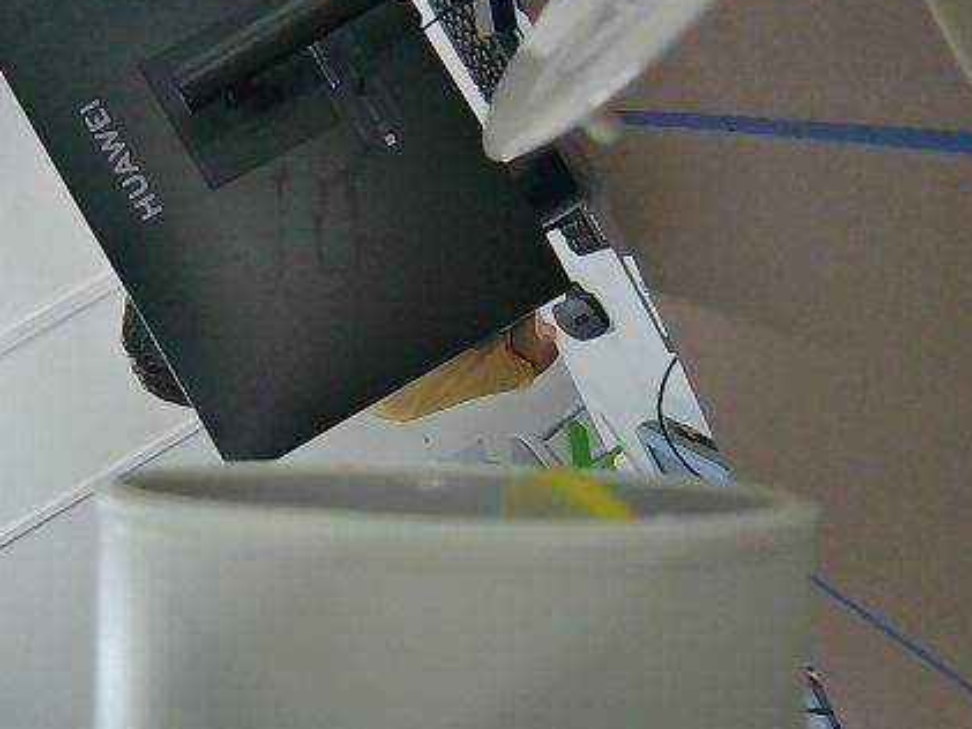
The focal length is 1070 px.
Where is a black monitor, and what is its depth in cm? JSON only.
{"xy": [312, 236], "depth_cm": 85.1}
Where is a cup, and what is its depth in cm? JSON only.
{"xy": [393, 704], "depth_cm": 12.3}
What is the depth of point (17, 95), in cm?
84.6
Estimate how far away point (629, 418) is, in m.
1.436
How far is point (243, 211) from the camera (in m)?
0.849
